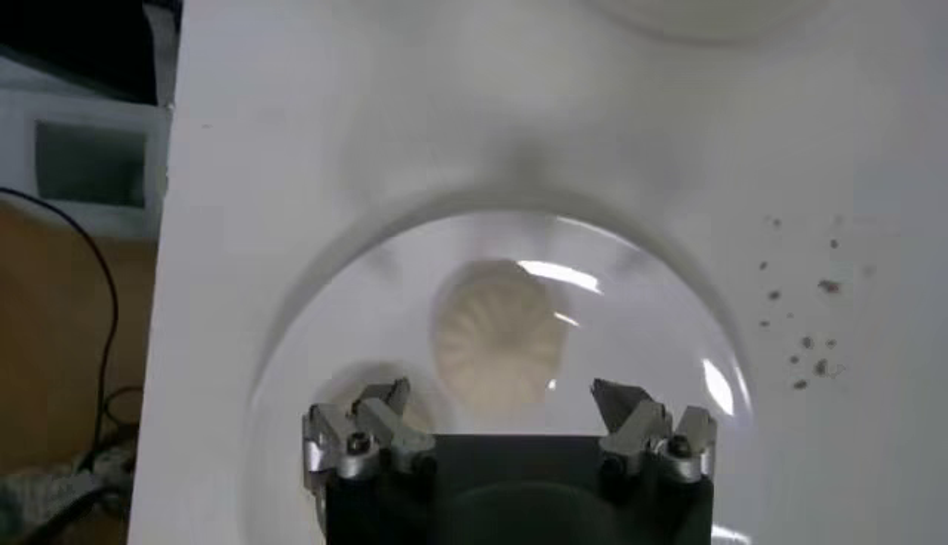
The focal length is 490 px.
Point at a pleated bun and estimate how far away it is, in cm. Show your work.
Pixel: (499, 333)
Endpoints: (449, 389), (547, 284)
Apparent span = √((547 − 449)² + (389 − 284)²) = 144 px
Actual span ≈ 9.1 cm
Distance = focal length × actual span ÷ apparent span = 490 × 9.1 ÷ 144 = 31.0 cm
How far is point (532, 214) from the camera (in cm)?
28.7
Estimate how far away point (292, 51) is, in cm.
30.3
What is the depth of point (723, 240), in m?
0.32
